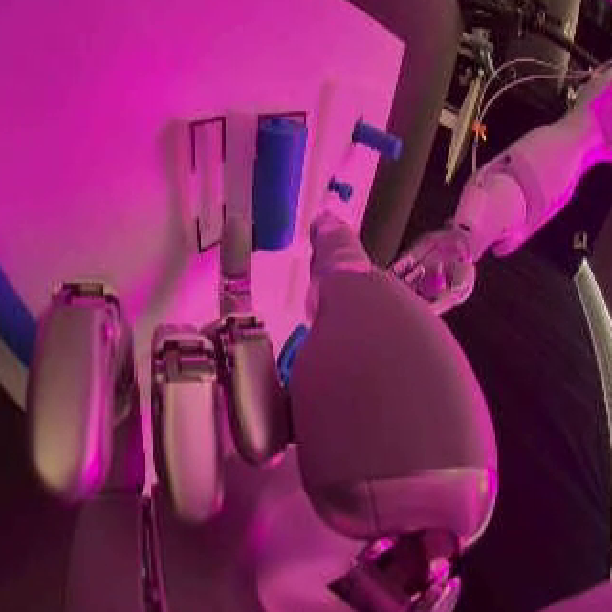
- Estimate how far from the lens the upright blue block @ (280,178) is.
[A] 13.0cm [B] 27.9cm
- A
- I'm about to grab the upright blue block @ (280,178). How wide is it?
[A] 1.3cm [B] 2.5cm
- B
